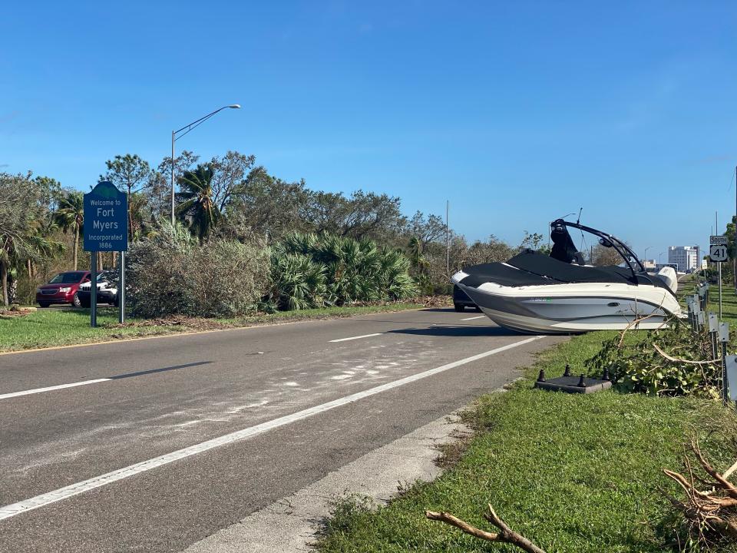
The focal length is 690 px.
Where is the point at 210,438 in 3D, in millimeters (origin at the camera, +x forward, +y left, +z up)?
(6266, 1434, -1476)

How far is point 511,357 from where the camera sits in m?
12.4

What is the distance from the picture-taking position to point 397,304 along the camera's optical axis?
30.8m

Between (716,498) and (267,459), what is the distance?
347cm

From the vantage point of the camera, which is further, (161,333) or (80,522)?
(161,333)

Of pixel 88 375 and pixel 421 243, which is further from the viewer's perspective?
pixel 421 243

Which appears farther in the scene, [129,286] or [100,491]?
[129,286]

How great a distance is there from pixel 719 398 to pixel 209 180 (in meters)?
44.5

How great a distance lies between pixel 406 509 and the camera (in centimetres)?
427

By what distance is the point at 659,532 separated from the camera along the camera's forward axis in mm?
3678

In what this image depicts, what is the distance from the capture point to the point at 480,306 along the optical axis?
54.5ft

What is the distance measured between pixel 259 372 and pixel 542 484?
640cm

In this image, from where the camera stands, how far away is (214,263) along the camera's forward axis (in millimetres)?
21219

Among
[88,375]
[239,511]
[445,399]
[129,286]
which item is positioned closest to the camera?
[239,511]

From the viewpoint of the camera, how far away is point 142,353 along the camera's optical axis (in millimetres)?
12703

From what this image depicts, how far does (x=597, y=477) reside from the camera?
473cm

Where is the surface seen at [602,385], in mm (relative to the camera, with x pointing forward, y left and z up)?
(8297, -2814, -1308)

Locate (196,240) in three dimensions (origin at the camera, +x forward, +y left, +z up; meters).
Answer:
(22.36, 5.59, 1.18)

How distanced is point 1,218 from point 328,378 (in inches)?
585

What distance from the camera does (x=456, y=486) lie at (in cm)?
462

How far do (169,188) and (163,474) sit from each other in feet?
164

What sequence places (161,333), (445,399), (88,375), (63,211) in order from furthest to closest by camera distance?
1. (63,211)
2. (161,333)
3. (88,375)
4. (445,399)

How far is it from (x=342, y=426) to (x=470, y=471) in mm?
2121
